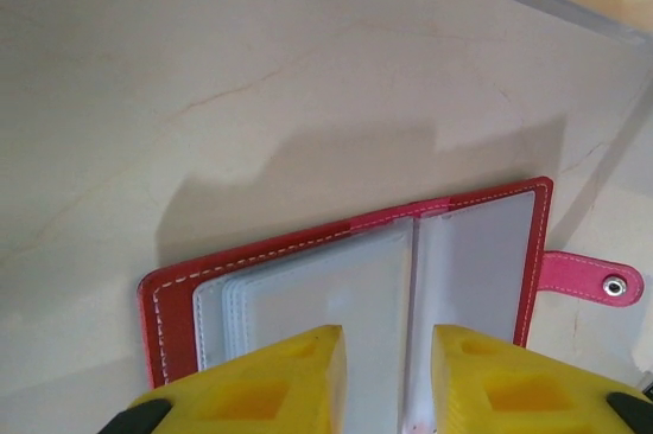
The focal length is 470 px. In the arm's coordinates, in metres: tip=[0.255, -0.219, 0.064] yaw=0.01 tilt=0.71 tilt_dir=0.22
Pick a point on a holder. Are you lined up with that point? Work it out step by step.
Holder: at (357, 270)
Going straight down, the gripper lands at: (294, 276)
Gap right in the picture: about 0.020 m
Gap up in the picture: about -0.005 m
Picture right, in the arm's axes = (cos(yaw), sin(yaw)) = (cos(0.01), sin(0.01)) = (1.000, 0.010)
Picture up, in the arm's axes = (-sin(yaw), cos(yaw)) = (-0.010, 1.000)
Move = gap right * picture right + gap up * picture up = 0.020 * (1.000, 0.010) + (-0.005) * (-0.010, 1.000) = (0.020, -0.005) m
Target = tip + move = (0.255, -0.219) + (0.020, -0.005) = (0.275, -0.224) m
Length of the move = sqrt(0.020^2 + (-0.005)^2) = 0.021 m
Lined up (within 0.02 m)? 0.021 >= 0.02, so no
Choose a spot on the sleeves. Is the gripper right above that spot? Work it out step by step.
Sleeves: at (321, 287)
Going straight down, the gripper lands at: (294, 276)
Gap right in the picture: about 0.008 m
Gap up in the picture: about -0.006 m
Picture right, in the arm's axes = (cos(yaw), sin(yaw)) = (cos(0.01), sin(0.01)) = (1.000, 0.010)
Picture up, in the arm's axes = (-sin(yaw), cos(yaw)) = (-0.010, 1.000)
Move = gap right * picture right + gap up * picture up = 0.008 * (1.000, 0.010) + (-0.006) * (-0.010, 1.000) = (0.008, -0.006) m
Target = tip + move = (0.255, -0.219) + (0.008, -0.006) = (0.263, -0.225) m
Length of the move = sqrt(0.008^2 + (-0.006)^2) = 0.010 m
Lined up (within 0.02 m)? 0.010 < 0.02, so yes
